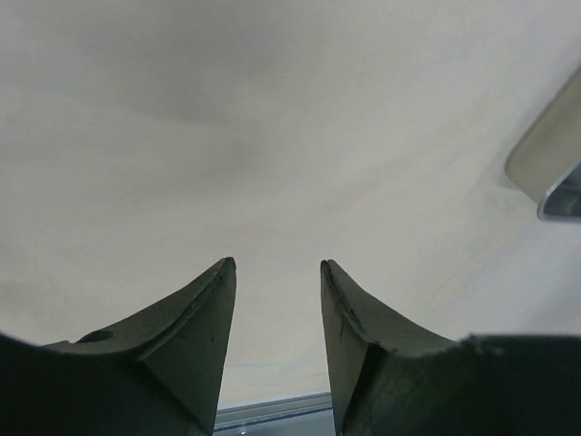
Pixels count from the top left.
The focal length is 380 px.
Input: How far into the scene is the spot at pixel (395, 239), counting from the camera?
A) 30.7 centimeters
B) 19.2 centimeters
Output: A
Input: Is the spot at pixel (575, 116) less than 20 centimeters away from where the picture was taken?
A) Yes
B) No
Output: B
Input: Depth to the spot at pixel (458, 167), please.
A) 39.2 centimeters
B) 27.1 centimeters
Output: B
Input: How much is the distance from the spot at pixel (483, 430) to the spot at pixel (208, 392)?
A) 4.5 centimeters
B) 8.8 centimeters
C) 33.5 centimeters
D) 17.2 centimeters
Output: B
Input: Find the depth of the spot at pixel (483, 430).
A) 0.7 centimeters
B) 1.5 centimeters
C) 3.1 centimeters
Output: C
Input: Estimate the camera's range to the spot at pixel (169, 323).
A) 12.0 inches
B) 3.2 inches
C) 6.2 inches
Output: B
